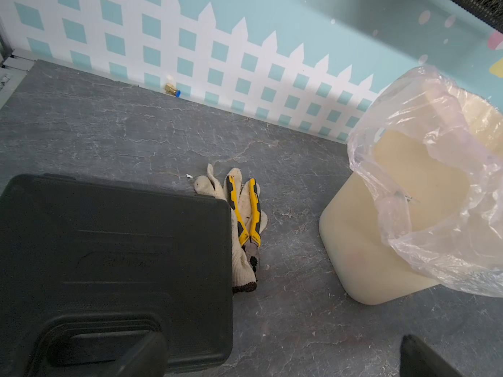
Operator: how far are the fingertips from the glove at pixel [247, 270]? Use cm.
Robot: 23.8 cm
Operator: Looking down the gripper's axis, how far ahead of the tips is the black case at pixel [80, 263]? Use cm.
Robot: 12.2 cm
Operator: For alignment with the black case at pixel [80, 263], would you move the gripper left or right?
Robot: left
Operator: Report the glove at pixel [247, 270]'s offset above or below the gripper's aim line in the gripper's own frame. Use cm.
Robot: 12.7 cm down
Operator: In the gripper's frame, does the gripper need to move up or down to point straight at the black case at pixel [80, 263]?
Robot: down
